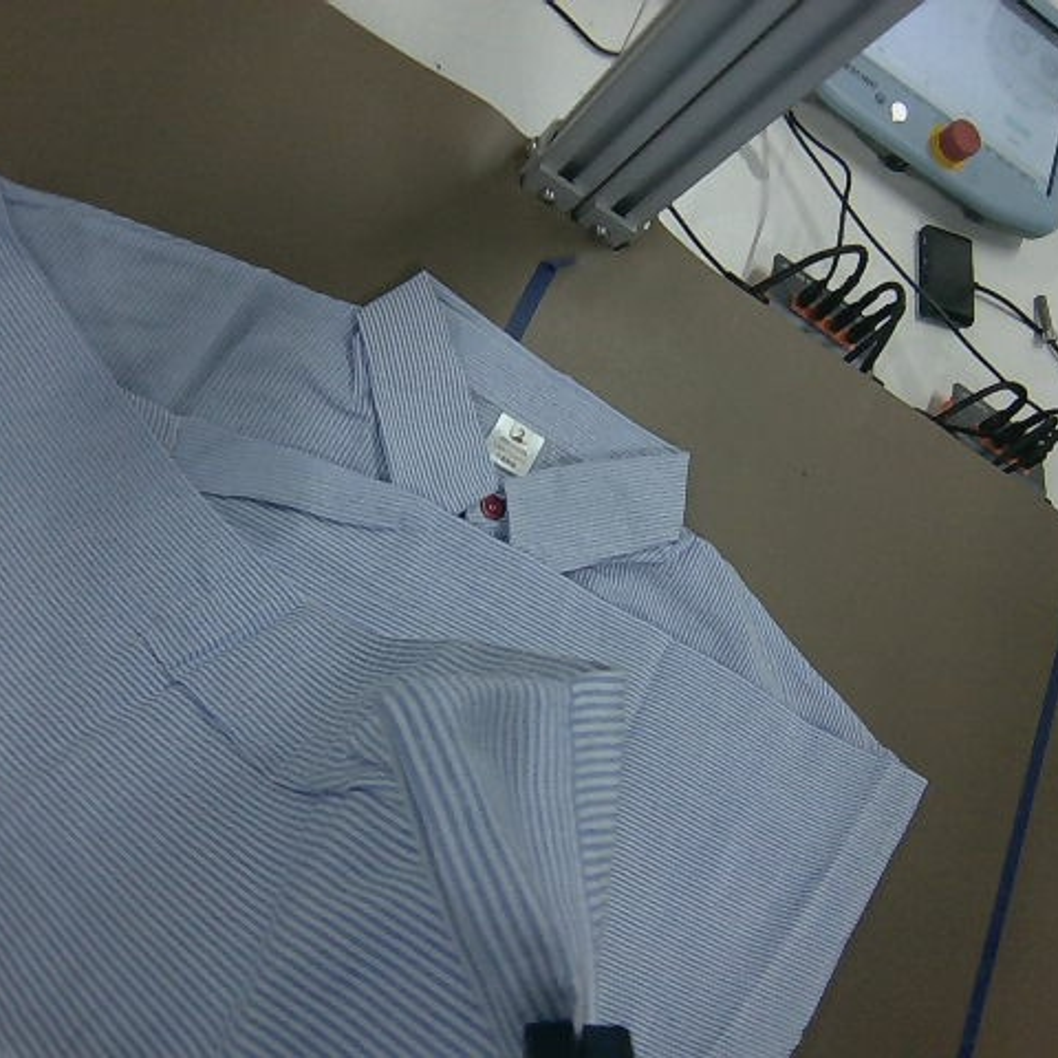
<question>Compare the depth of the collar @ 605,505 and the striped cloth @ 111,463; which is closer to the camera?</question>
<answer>The striped cloth</answer>
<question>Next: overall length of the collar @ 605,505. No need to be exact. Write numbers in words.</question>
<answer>Seventeen centimetres</answer>
